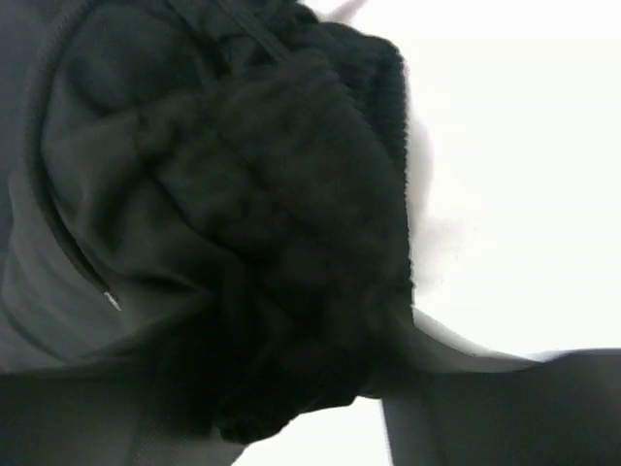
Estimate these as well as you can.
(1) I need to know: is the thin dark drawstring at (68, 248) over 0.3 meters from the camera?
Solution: No.
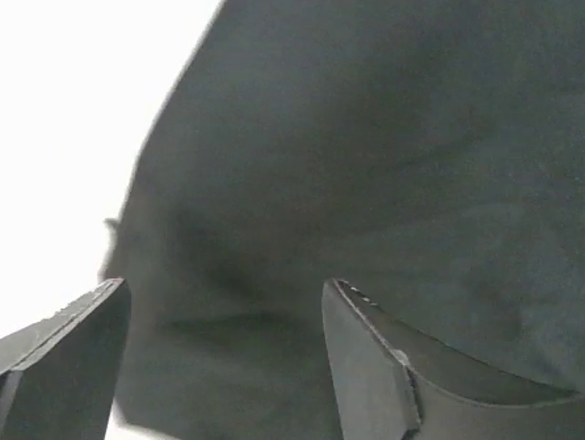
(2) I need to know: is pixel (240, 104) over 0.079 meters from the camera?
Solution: Yes.
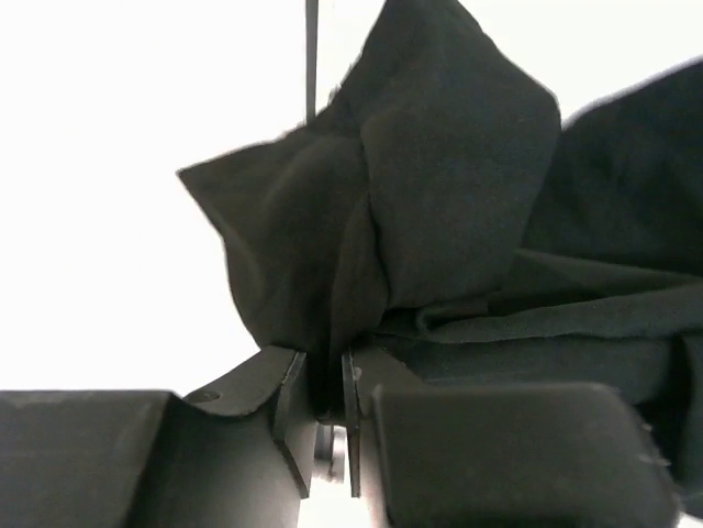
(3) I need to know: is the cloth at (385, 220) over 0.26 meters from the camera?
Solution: No.
